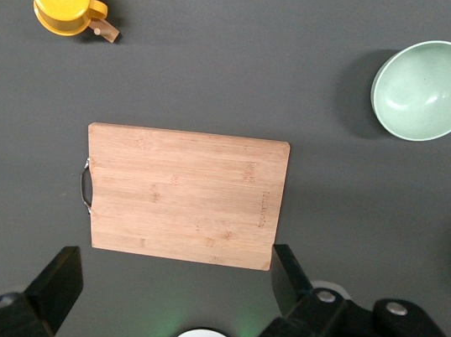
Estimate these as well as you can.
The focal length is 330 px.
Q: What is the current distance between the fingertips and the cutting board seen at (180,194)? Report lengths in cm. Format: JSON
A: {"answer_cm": 39.6}
